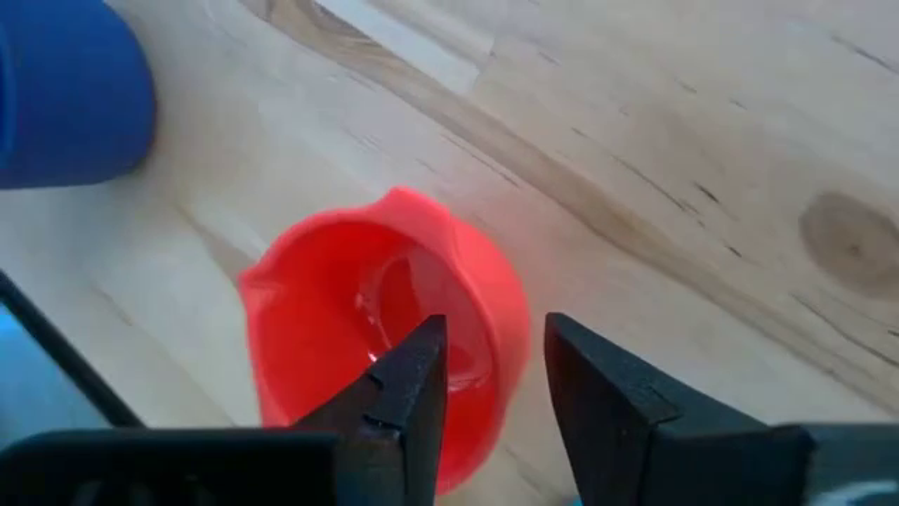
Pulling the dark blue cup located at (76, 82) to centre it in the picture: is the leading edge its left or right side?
right
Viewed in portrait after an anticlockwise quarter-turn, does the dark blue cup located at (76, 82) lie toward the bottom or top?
bottom
